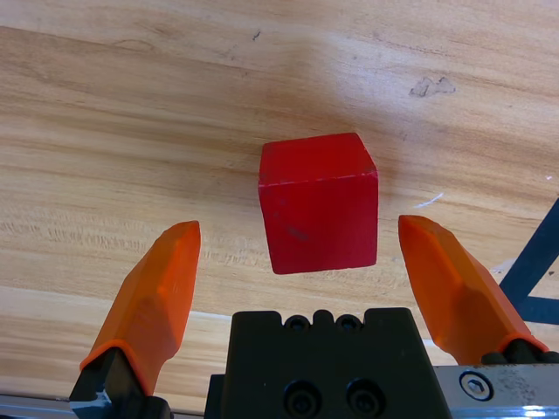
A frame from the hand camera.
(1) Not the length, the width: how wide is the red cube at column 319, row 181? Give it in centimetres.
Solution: about 3.9 cm
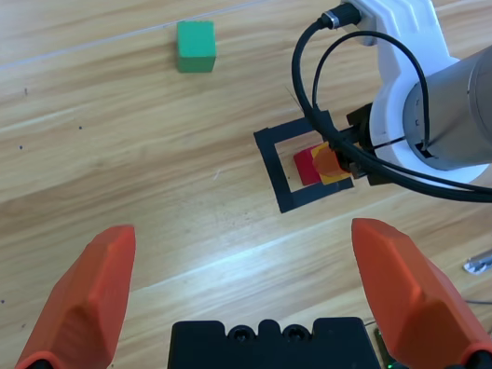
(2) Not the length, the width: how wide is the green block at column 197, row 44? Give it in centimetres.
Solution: about 4.1 cm
